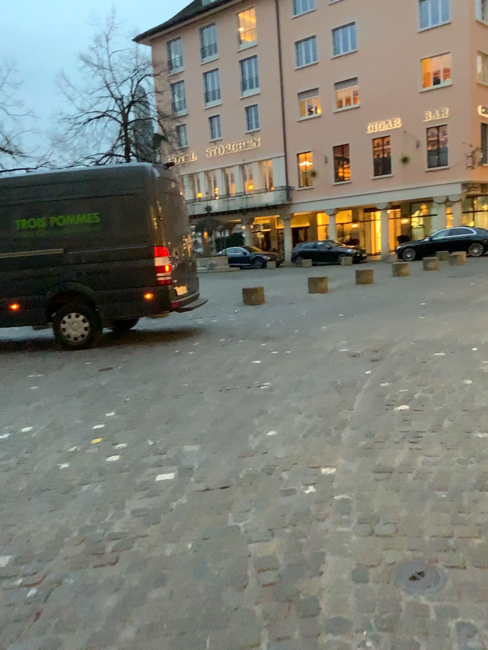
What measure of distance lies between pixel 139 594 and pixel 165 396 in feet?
9.52

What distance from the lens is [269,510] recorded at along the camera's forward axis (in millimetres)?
2721

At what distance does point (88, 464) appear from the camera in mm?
3545

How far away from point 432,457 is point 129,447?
201 centimetres

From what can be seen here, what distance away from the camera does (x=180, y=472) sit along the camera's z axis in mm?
3295

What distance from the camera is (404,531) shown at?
2420 millimetres

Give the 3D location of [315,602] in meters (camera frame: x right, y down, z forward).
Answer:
(0.27, 1.05, 1.99)

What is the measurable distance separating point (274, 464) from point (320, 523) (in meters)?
0.76

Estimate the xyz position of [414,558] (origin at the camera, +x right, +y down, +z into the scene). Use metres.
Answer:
(0.70, 0.99, 2.20)

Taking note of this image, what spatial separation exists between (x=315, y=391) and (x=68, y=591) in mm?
2956

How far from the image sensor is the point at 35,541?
2633mm

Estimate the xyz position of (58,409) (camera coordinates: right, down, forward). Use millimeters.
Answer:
(-1663, 821, 4859)

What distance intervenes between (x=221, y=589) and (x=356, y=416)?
2.17 m

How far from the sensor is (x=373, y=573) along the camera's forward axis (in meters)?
2.13

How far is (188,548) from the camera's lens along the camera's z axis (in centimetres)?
244

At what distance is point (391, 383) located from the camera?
4812 mm

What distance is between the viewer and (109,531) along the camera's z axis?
266 centimetres
